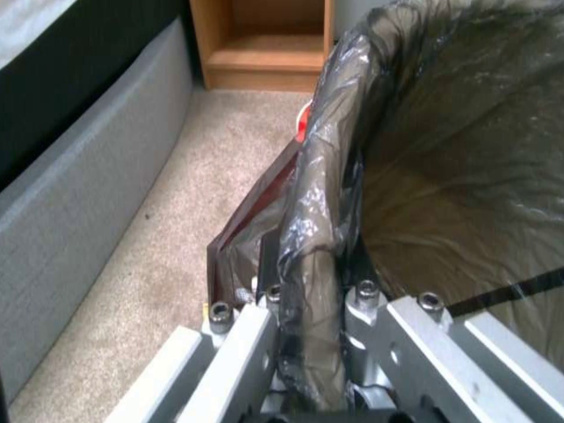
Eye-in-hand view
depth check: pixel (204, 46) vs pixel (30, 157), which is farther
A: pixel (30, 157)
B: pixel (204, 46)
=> B
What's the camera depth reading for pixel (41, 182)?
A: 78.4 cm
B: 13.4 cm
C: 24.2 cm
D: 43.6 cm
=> D
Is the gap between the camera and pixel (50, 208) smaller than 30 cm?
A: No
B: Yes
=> A
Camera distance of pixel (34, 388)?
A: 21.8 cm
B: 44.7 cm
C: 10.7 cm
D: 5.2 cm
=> B
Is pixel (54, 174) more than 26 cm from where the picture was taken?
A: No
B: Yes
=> B
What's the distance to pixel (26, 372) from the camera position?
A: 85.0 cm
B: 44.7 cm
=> B
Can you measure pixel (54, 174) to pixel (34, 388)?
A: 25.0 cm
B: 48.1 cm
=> A
